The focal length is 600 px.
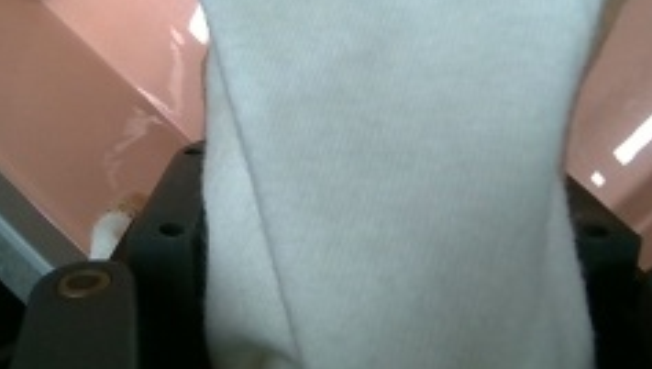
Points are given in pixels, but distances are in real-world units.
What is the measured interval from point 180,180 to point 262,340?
33mm

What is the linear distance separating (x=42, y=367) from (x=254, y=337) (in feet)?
0.084

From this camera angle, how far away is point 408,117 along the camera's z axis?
0.070 meters

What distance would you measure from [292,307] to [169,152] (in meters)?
0.160

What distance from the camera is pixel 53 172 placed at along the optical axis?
17.3 centimetres

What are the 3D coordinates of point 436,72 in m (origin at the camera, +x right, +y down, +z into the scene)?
(0.013, -0.013, 0.071)

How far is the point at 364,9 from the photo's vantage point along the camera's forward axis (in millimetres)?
74

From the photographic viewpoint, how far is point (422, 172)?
0.069m

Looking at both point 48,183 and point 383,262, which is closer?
point 383,262

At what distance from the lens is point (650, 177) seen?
0.183m

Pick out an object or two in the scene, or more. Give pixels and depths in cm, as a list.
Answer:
- white sock (392, 188): 6.9 cm

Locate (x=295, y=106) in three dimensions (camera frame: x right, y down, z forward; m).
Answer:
(-0.004, -0.009, 0.071)

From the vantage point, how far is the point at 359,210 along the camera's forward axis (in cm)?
6.9

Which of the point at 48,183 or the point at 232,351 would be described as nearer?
the point at 232,351

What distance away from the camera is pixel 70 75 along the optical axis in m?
0.211

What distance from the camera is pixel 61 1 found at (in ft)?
0.748

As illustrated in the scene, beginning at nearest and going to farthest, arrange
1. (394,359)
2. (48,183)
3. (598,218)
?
(394,359) < (598,218) < (48,183)

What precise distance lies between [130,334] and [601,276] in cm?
6.1
